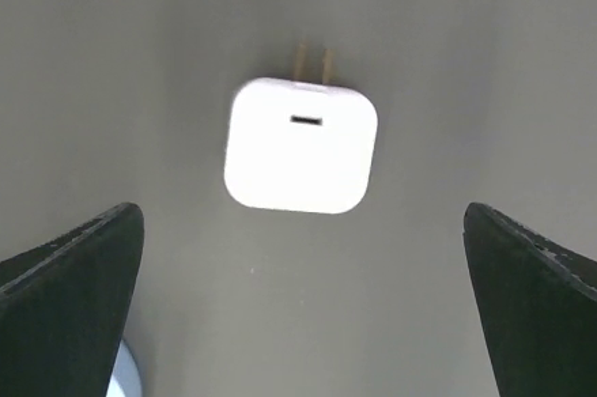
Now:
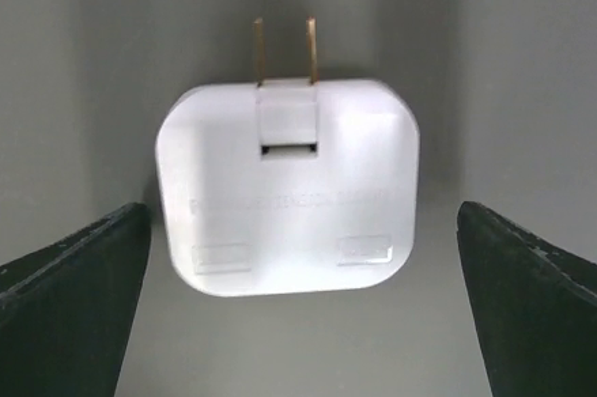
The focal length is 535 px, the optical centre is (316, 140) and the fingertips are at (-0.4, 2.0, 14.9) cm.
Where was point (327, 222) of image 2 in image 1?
[320, 169]
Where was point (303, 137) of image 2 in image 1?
[315, 116]
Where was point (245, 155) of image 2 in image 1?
[282, 121]
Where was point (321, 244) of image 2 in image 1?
[315, 182]
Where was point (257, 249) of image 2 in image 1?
[278, 181]
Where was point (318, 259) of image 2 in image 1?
[312, 191]
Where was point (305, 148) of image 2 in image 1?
[315, 122]
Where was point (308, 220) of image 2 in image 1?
[310, 167]
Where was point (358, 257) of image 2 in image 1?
[335, 194]
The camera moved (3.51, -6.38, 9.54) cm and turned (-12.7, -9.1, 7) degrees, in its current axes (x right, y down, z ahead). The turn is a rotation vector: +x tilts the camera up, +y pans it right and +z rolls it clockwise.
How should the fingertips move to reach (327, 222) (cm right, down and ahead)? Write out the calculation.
Same point in image 1: (320, 169)
Lens distortion: small
With the camera's turn undone = (320, 169) rotated by (12.7, 9.1, -7) degrees = (403, 43)
Parallax in y = 43 - 222 = -179 px
Pixels from centre = 43 - 140 = -97 px
Depth = (focal length × move down - pixels from centre × move ahead) / parallax = (535 × (-6.38) - (-97) × 9.54) / (-179) = (-3413.3 - (-925.38)) / (-179) = -2487.92 / (-179) = 13.9 cm
Right of the camera = (x - centre x) × depth / focal length = (327 - 316) × 13.9 / 535 = 0.3 cm
Down from the camera = (y - centre y) × depth / focal length = (222 - 140) × 13.9 / 535 = 2.1 cm
From the fingertips = (right, down, depth) - fingertips = (0.3, 2.1, 13.9) - (-0.4, 2.0, 14.9) = (0.7, 0.1, -1.0) cm
Would the fingertips close on that exact spot? yes
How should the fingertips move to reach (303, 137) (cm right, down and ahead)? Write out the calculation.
Same point in image 1: (315, 116)
Lens distortion: small
With the camera's turn undone = (315, 116) rotated by (12.7, 9.1, -7) degrees = (392, -12)
Parallax in y = -12 - 137 = -149 px
Pixels from centre = -12 - 140 = -152 px
Depth = (focal length × move down - pixels from centre × move ahead) / parallax = (535 × (-6.38) - (-152) × 9.54) / (-149) = (-3413.3 - (-1450.08)) / (-149) = -1963.22 / (-149) = 13.2 cm
Right of the camera = (x - centre x) × depth / focal length = (303 - 316) × 13.2 / 535 = -0.3 cm
Down from the camera = (y - centre y) × depth / focal length = (137 - 140) × 13.2 / 535 = -0.1 cm
From the fingertips = (right, down, depth) - fingertips = (-0.3, -0.1, 13.2) - (-0.4, 2.0, 14.9) = (0.1, -2.1, -1.7) cm
Would the fingertips close on that exact spot? no
